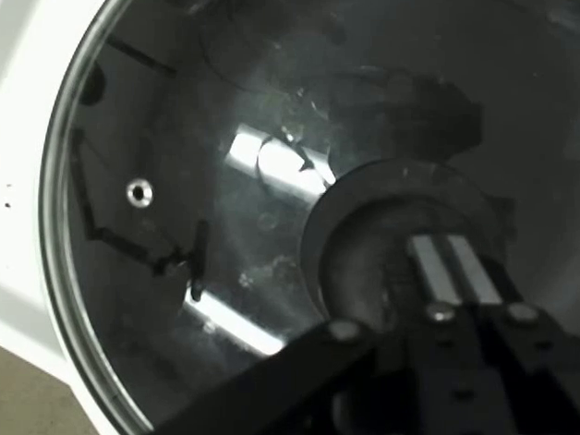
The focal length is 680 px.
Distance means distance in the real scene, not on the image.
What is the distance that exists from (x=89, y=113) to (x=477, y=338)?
0.15m

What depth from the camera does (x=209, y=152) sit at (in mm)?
230

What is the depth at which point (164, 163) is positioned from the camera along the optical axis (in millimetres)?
228

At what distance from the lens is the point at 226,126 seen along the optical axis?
0.755 feet

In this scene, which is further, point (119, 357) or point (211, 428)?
point (119, 357)

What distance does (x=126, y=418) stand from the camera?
21.2 centimetres

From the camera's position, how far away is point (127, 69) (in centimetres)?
21.8

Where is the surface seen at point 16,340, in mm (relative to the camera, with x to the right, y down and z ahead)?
(-148, 66, 374)

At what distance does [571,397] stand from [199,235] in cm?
15.3

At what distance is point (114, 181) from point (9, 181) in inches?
6.69

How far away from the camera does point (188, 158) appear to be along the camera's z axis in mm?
229

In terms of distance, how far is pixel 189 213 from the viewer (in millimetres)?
229

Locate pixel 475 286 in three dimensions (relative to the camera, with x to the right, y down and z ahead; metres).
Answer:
(0.039, 0.015, 0.143)

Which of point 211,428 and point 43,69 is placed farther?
point 43,69

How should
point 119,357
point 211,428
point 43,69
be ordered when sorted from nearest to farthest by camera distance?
1. point 211,428
2. point 119,357
3. point 43,69

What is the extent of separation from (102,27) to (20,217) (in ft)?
0.63

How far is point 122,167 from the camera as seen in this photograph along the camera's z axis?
22.5 cm

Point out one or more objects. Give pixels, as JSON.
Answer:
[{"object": "glass lid", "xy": [551, 104]}]
